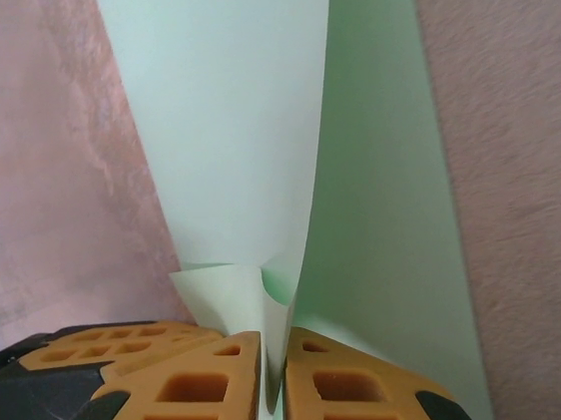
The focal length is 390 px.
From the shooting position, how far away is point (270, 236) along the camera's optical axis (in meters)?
0.106

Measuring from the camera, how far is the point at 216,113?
106mm

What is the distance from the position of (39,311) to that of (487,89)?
35.7cm

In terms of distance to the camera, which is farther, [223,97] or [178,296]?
[178,296]

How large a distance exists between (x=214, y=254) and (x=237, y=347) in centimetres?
4.8

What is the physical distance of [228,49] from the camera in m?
0.097

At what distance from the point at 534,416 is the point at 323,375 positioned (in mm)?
40

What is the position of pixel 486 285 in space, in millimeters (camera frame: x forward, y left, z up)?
(73, -38, -14)

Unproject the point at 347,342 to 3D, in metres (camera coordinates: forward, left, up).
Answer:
(0.099, -0.017, -0.033)

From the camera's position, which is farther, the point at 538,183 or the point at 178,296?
the point at 178,296

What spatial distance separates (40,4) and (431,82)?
0.555 feet

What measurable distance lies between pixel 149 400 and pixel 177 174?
79 millimetres

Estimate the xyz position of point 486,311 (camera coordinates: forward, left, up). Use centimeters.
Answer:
(7.4, -3.8, -1.9)

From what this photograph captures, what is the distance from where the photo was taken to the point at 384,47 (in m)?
0.072

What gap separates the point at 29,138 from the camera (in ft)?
0.706

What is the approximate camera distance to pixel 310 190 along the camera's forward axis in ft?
0.303

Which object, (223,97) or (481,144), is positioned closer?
(481,144)

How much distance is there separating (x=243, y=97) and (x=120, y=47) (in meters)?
0.061

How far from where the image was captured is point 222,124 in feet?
0.348

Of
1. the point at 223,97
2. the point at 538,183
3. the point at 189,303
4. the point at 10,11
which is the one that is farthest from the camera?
the point at 10,11

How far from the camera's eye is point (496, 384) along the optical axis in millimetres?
77

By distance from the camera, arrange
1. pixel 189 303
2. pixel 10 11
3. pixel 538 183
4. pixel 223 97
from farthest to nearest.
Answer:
pixel 10 11 > pixel 189 303 > pixel 223 97 > pixel 538 183

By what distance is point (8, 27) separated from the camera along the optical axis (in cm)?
19.1
